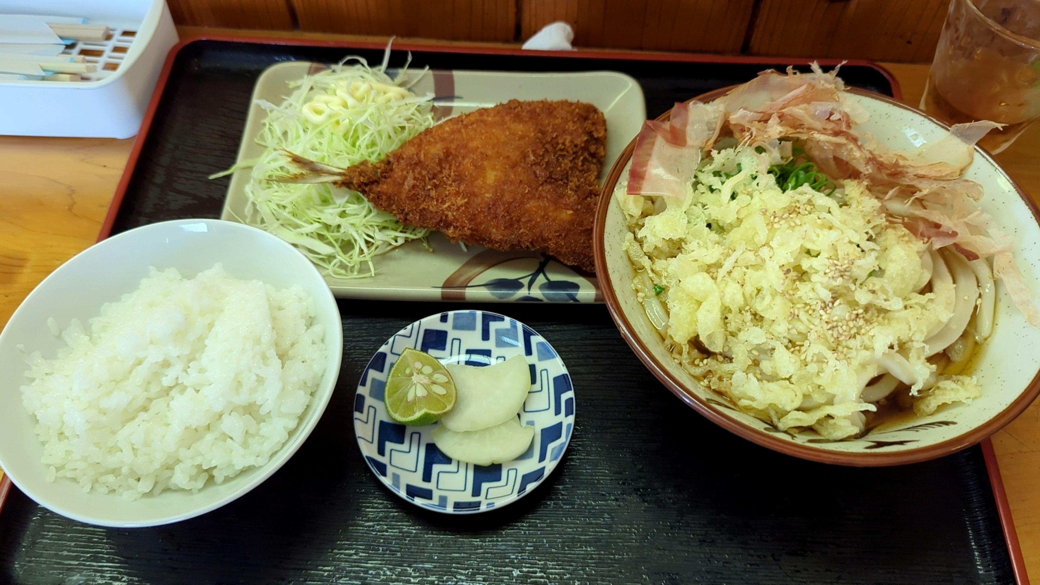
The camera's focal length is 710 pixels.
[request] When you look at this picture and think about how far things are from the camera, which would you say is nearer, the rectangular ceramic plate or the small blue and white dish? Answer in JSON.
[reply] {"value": "small blue and white dish"}
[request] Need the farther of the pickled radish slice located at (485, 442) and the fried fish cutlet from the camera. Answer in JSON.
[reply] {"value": "fried fish cutlet"}
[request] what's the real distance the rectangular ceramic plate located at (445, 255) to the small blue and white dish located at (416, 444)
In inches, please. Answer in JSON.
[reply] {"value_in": 4.5}
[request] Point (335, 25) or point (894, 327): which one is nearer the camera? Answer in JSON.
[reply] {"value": "point (894, 327)"}
